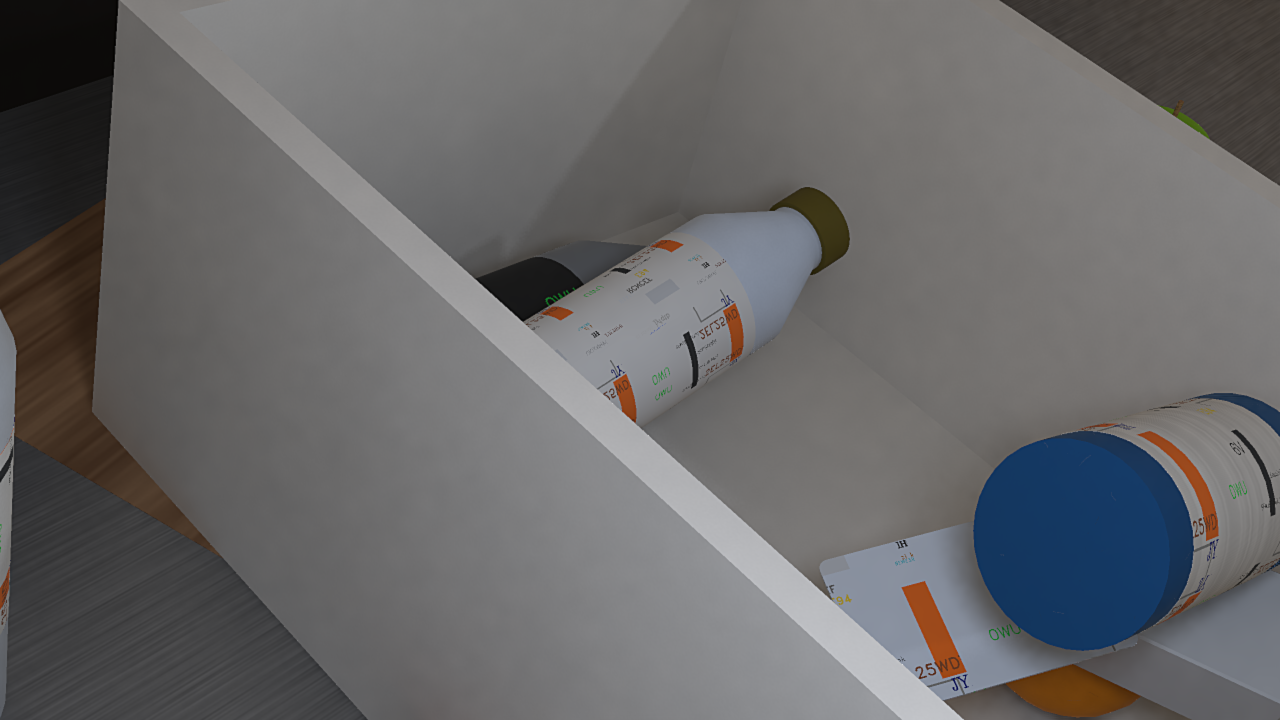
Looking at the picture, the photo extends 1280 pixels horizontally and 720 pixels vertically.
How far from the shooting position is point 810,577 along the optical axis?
27.38 inches

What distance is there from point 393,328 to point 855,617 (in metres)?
0.169

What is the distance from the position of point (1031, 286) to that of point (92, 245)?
0.365m

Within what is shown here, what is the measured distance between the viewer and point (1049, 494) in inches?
20.11

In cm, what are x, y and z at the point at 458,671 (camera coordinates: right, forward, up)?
(-5.3, 55.6, -9.1)

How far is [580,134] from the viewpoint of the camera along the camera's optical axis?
2.503ft

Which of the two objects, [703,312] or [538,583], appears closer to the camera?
[538,583]

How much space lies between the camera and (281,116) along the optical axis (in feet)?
1.793

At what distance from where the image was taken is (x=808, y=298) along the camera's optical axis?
2.664 ft

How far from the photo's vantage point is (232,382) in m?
0.598

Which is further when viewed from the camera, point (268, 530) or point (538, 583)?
point (268, 530)

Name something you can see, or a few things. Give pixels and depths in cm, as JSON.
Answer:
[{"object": "bottle", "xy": [693, 302], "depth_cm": 64.8}]

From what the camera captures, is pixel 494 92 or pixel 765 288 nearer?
pixel 765 288

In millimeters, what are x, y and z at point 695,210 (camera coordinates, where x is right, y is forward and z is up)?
(25, 845, 66)

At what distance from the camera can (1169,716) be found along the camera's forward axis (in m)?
0.684

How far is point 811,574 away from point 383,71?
0.777ft

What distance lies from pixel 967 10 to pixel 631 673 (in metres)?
0.323

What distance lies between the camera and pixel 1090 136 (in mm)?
684
